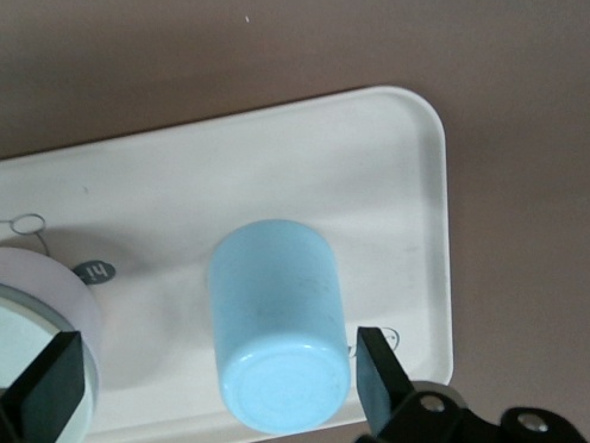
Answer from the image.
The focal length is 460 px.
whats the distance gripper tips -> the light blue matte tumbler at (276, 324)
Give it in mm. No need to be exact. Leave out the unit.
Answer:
39
